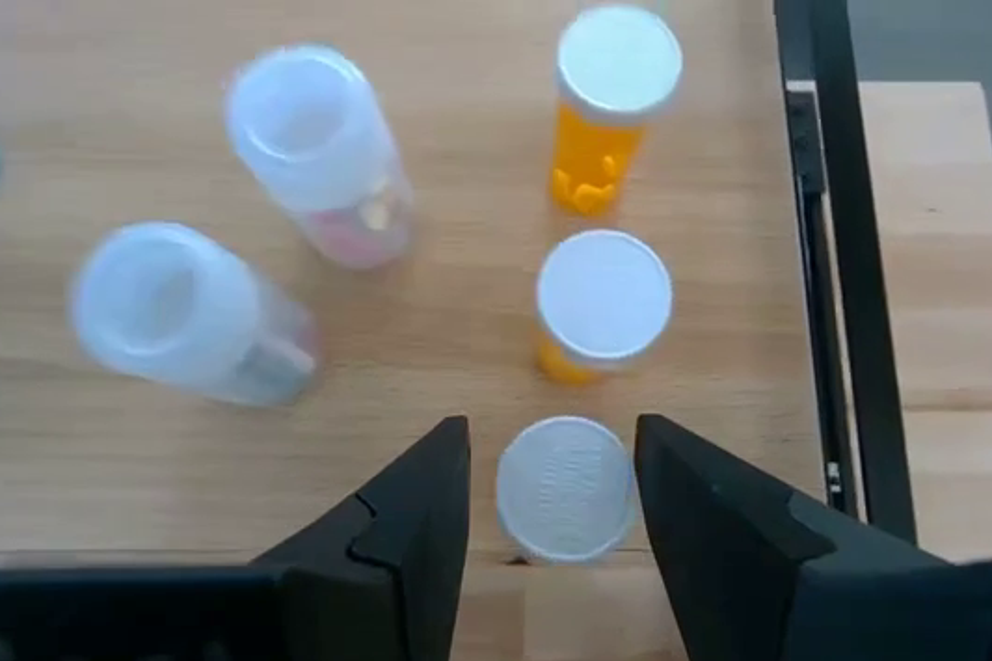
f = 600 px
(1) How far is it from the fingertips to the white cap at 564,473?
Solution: 0.007 m
